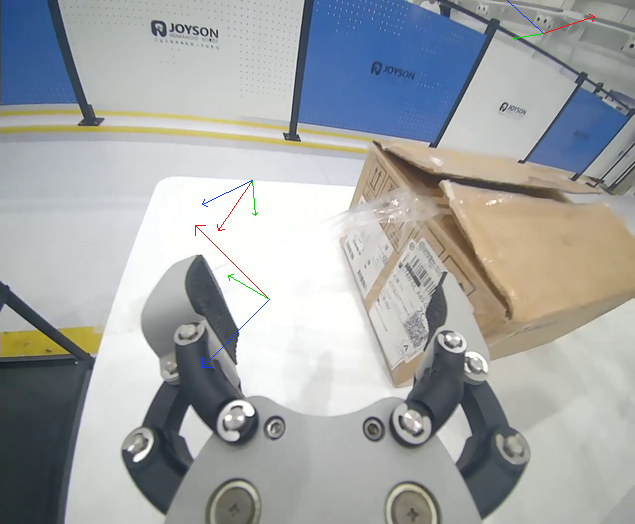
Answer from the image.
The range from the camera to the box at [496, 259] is 0.159 metres.
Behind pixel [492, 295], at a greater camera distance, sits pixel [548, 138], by 2.382 metres.
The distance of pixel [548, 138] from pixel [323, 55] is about 2.750 metres.
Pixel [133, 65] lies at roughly 1.470 metres from the camera.
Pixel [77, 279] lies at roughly 0.851 metres from the camera.
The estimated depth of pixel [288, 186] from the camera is 0.472 metres.
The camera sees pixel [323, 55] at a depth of 1.657 metres.
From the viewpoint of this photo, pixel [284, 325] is 0.279 metres away.
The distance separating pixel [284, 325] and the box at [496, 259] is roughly 0.218 metres.
